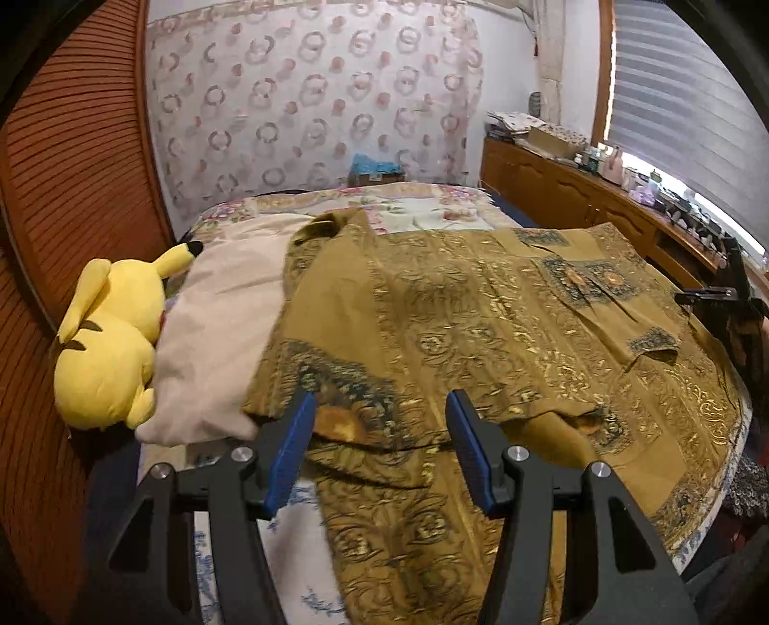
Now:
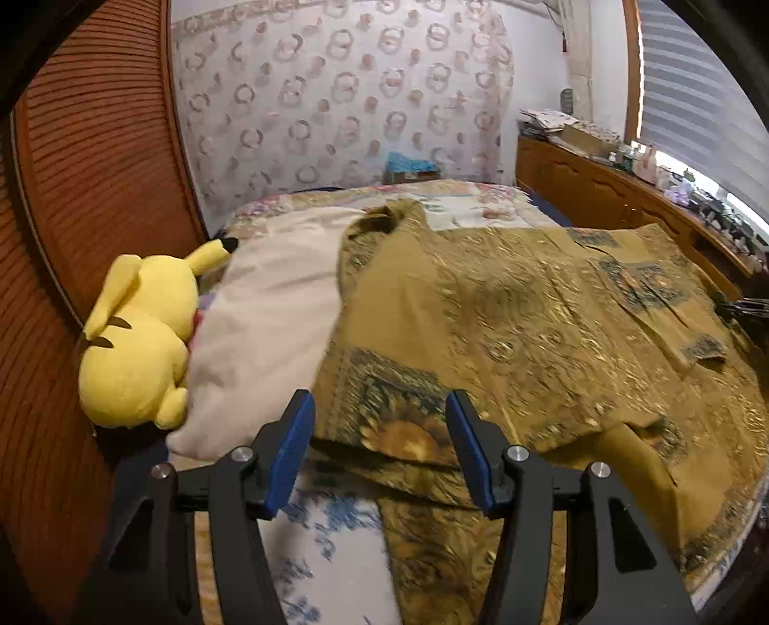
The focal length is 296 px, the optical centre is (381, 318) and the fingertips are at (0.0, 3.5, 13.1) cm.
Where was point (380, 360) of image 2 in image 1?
[314, 352]
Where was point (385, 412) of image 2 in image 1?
[317, 397]
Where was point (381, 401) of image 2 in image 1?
[314, 387]
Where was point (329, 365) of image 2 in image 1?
[270, 356]
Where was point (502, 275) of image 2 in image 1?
[436, 275]
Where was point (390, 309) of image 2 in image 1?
[325, 307]
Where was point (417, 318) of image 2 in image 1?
[350, 316]
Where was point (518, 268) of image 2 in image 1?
[454, 268]
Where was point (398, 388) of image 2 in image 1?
[329, 376]
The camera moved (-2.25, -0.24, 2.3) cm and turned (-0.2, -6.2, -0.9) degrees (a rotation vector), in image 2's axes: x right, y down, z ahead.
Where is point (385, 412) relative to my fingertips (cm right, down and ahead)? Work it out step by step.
Match in image 1: (317, 397)
Lens distortion: too large to triangulate
Estimated depth ~ 14.1 cm
Right of the camera = (x - centre x) * depth / focal length = (385 - 381) * 14.1 / 296 = 0.2 cm
Down from the camera = (y - centre y) * depth / focal length = (412 - 318) * 14.1 / 296 = 4.5 cm
From the fingertips = (right, down, depth) - fingertips = (0.2, 4.5, 14.1) - (0.0, 3.5, 13.1) = (0.2, 1.0, 1.0) cm
If I closed now, would that point be between the fingertips? maybe
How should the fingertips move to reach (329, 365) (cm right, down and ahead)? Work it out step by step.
Match in image 1: (270, 356)
Lens distortion: too large to triangulate
Estimated depth ~ 15.3 cm
Right of the camera = (x - centre x) * depth / focal length = (329 - 381) * 15.3 / 296 = -2.7 cm
Down from the camera = (y - centre y) * depth / focal length = (365 - 318) * 15.3 / 296 = 2.4 cm
From the fingertips = (right, down, depth) - fingertips = (-2.7, 2.4, 15.3) - (0.0, 3.5, 13.1) = (-2.7, -1.1, 2.2) cm
If I closed now, would that point be between the fingertips? no
